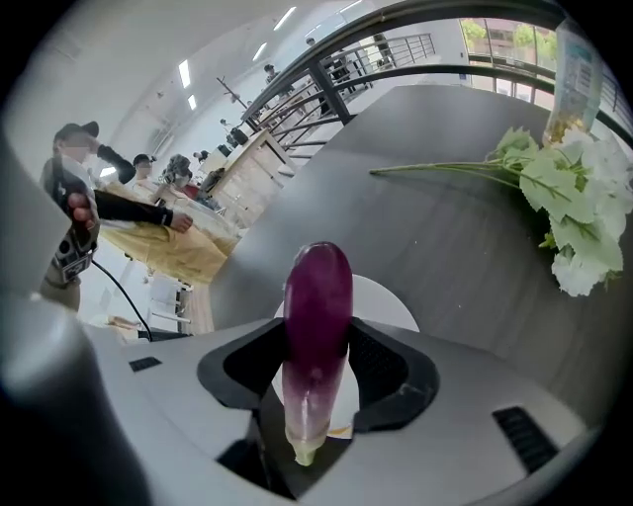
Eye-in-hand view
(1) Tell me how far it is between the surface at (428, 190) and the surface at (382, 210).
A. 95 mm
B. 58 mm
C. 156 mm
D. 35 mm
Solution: B. 58 mm
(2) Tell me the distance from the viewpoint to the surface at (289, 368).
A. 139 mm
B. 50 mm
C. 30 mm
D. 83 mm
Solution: D. 83 mm
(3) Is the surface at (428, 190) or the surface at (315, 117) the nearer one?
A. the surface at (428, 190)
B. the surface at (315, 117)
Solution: A. the surface at (428, 190)
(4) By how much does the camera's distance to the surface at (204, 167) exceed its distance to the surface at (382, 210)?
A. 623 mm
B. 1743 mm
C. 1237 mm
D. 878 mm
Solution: C. 1237 mm
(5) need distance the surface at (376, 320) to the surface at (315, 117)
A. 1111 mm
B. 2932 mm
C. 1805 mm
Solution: B. 2932 mm
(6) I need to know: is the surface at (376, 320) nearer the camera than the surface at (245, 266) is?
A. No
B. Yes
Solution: B. Yes
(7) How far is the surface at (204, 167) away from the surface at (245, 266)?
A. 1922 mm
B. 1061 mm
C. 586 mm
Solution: A. 1922 mm
